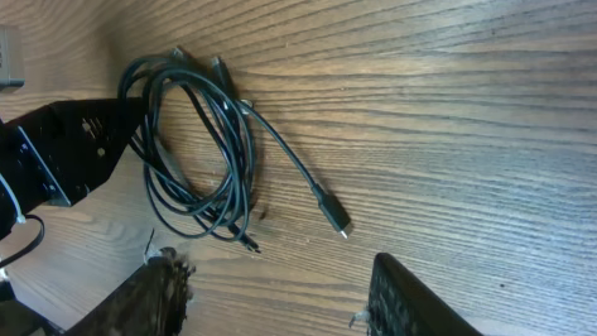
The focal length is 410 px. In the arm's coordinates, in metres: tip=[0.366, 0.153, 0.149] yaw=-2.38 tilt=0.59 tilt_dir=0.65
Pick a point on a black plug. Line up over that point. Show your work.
Black plug: pixel (331, 206)
Where the gripper would land: (449, 99)
Offset right in the image ≈ -0.065 m
Offset up in the image ≈ -0.087 m
Image right, in the arm's axes = (cos(yaw), sin(yaw)) = (cos(-2.38), sin(-2.38)) = (-0.724, -0.690)
Image up, in the arm's axes = (-sin(yaw), cos(yaw)) = (0.690, -0.724)
Move = offset right × image right + offset up × image up = -0.065 × (-0.724, -0.690) + (-0.087) × (0.690, -0.724) = (-0.013, 0.108) m
Target = tip + move = (0.366, 0.153) + (-0.013, 0.108) = (0.353, 0.261) m
Distance to move = √((-0.013)² + 0.108²) = 0.109 m
Lined up before the move (within 0.02 m)? 0.109 ≥ 0.02, so no
